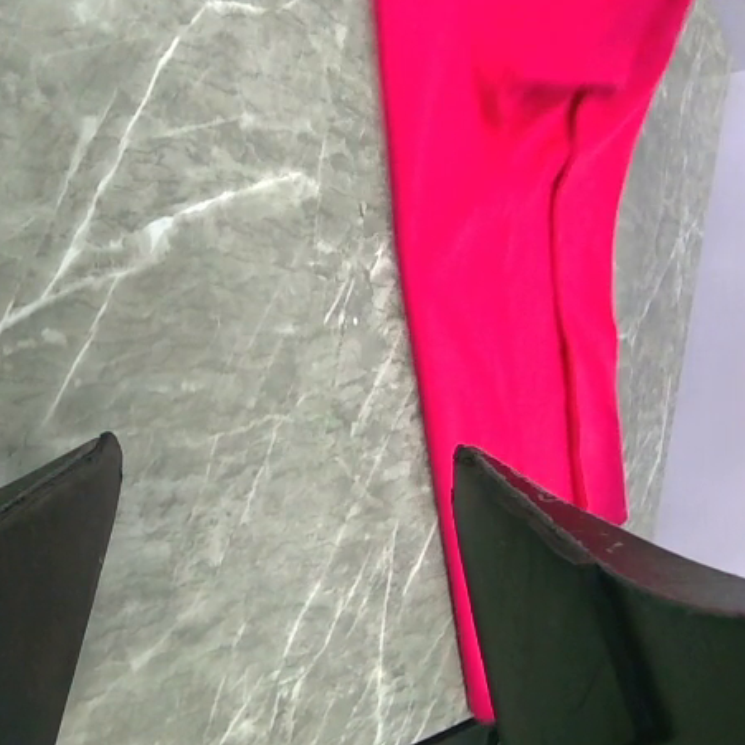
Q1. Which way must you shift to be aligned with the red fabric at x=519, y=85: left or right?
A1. right

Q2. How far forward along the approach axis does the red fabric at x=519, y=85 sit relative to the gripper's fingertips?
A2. 32.2 cm

